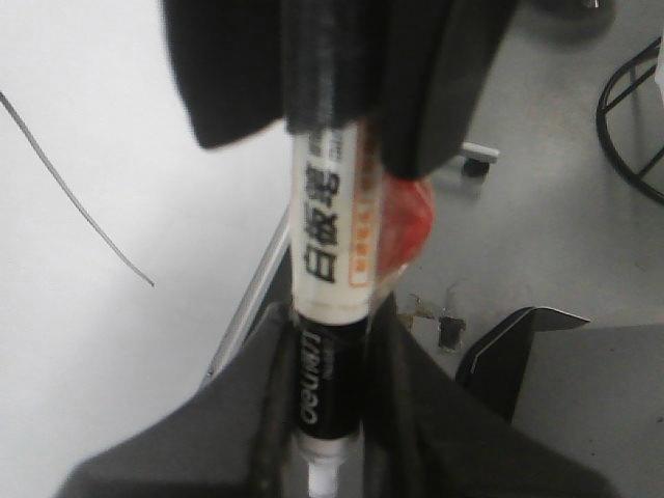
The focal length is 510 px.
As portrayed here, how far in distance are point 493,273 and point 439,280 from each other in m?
0.120

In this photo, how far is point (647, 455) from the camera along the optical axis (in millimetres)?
484

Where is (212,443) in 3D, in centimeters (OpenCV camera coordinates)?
(-1.5, 2.7, 6.4)

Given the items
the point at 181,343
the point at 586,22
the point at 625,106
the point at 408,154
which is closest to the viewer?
the point at 408,154

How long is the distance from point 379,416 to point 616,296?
3.807 feet

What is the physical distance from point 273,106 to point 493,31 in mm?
37

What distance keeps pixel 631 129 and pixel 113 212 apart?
129.2cm

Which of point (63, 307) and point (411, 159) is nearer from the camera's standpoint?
point (411, 159)

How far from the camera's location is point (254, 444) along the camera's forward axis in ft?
0.211

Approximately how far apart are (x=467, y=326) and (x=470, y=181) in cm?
36.3

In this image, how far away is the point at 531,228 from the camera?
3.855ft

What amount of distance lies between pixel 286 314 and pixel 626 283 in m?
1.173

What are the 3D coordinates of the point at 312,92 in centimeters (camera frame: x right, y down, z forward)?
(-0.3, -2.1, 8.0)

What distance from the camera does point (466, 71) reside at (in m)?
0.071

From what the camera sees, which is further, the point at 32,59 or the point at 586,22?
the point at 586,22

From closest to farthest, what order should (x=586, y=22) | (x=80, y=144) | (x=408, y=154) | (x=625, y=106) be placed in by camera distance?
(x=408, y=154) < (x=80, y=144) < (x=625, y=106) < (x=586, y=22)

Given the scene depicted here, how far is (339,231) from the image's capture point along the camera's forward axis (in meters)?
0.090

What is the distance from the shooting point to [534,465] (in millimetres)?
62

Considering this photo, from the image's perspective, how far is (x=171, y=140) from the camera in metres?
0.338

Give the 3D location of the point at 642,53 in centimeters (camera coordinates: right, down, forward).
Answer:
(80.7, -45.0, 133.6)

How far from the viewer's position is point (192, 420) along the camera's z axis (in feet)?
0.234

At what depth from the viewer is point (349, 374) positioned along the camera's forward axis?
106 millimetres

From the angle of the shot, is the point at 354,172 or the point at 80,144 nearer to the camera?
the point at 354,172
